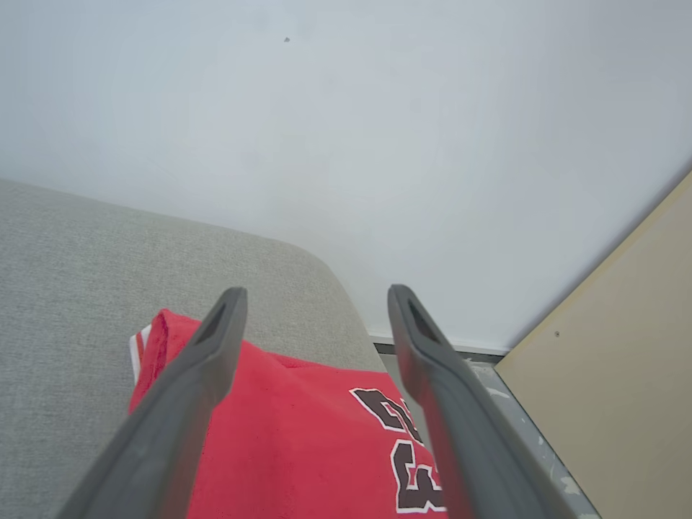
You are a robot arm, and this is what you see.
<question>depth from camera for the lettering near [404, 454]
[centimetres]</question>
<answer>22.5 cm</answer>
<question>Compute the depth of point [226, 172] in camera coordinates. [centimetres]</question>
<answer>51.1 cm</answer>
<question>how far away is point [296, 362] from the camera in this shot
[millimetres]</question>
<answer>259 mm</answer>
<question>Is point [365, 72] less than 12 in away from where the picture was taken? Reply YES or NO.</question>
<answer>NO</answer>
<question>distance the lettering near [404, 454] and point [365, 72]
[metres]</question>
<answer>0.468 m</answer>
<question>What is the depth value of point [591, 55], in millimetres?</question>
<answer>574 mm</answer>
